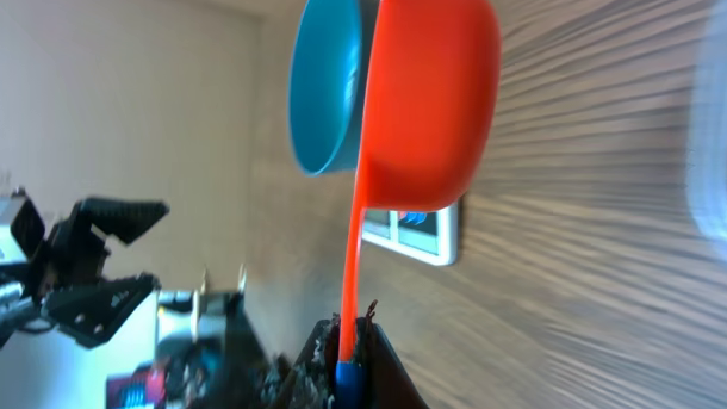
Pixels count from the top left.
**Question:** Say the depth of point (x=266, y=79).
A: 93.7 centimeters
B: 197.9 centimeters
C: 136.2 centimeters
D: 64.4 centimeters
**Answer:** A

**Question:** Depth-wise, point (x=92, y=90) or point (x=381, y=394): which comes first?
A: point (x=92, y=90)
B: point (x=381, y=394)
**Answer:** B

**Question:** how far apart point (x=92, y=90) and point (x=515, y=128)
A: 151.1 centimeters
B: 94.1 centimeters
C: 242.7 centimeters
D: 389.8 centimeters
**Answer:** B

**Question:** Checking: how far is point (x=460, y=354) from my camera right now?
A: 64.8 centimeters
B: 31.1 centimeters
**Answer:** B

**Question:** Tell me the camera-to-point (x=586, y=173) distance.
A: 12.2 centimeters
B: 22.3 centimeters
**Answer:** B

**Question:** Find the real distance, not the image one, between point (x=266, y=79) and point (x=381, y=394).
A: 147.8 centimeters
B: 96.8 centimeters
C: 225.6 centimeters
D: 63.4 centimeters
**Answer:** B

